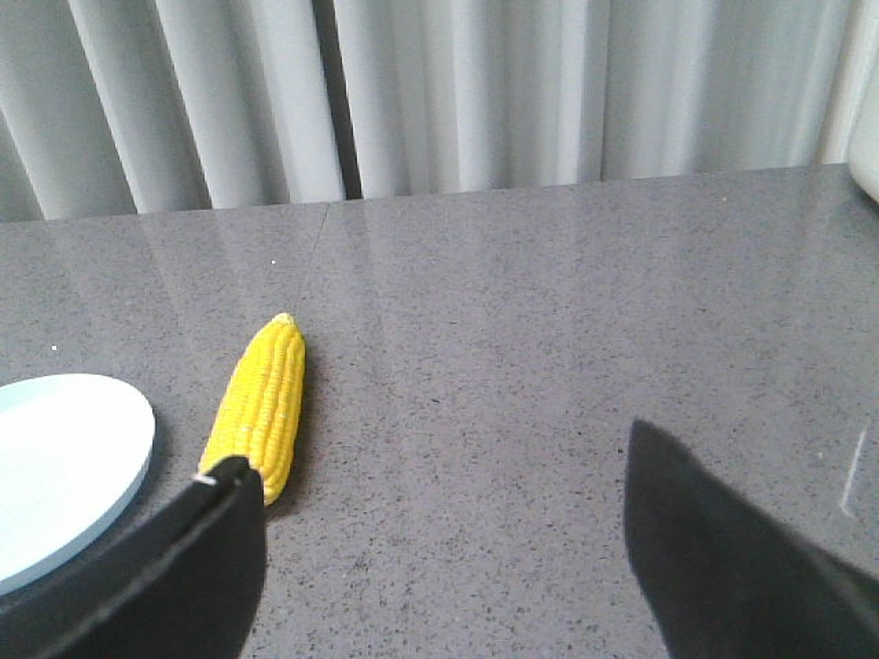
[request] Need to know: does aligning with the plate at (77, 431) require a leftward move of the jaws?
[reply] Yes
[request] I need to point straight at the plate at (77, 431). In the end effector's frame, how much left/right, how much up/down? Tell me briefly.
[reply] Go 0.248 metres left and 0.166 metres down.
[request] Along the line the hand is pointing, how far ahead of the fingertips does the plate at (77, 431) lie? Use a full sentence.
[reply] Measured along the approach axis, the fingertips are short of the plate at (77, 431) by 0.305 metres.
